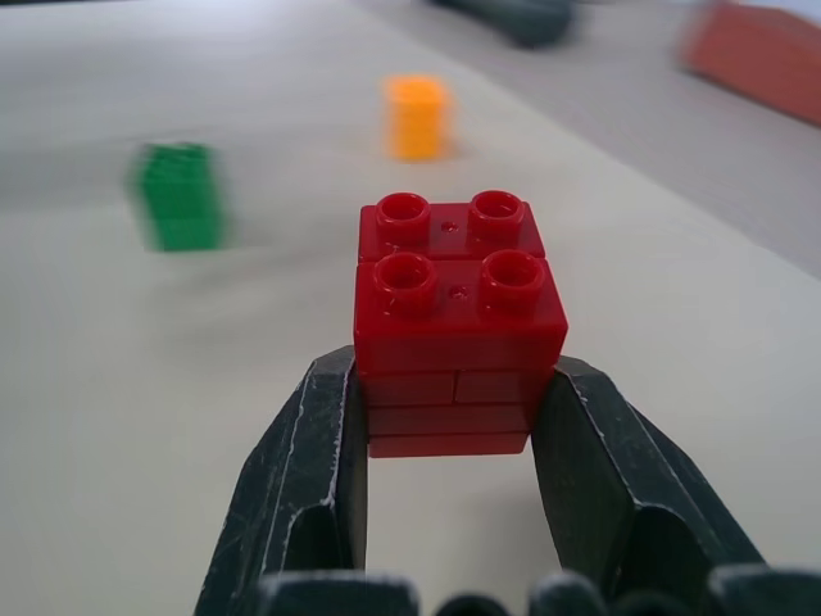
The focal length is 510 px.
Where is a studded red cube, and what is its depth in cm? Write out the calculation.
Location: (454, 321)
Endpoints: (354, 327), (565, 321)
Size in the image = √((565 − 354)² + (327 − 321)²) = 211 px
Physical size ≈ 3.1 cm
Distance from the camera = focal length × physical size / size in the image = 510 × 3.1 / 211 = 7.5 cm
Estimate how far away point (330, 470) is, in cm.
6.1
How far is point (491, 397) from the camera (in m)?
0.09
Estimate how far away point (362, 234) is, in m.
0.09
